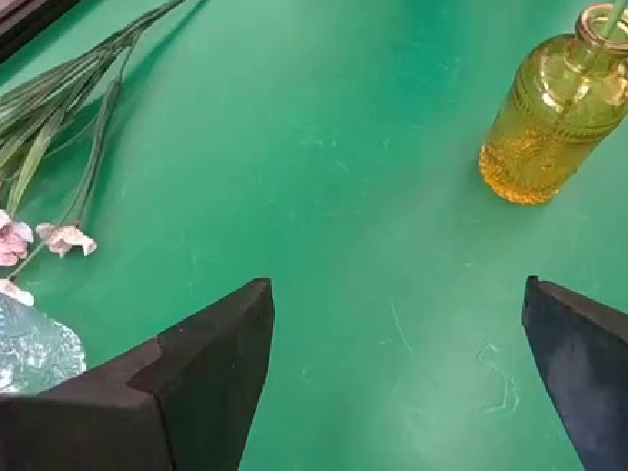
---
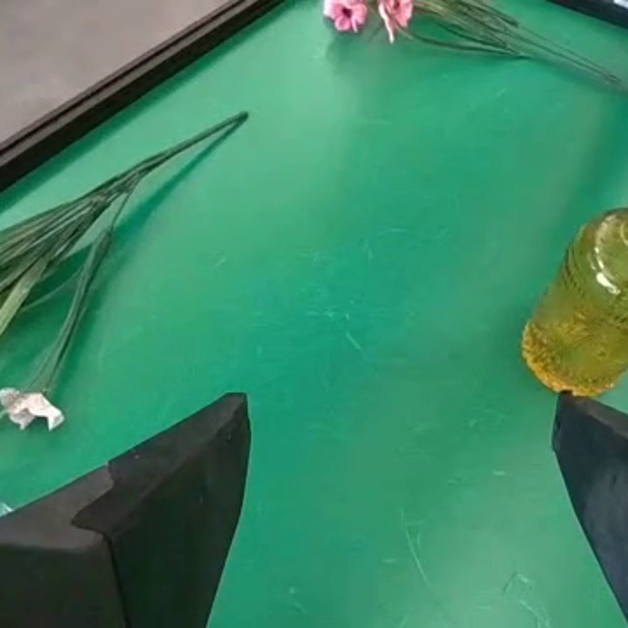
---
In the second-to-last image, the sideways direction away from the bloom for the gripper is right.
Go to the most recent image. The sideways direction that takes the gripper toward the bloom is left.
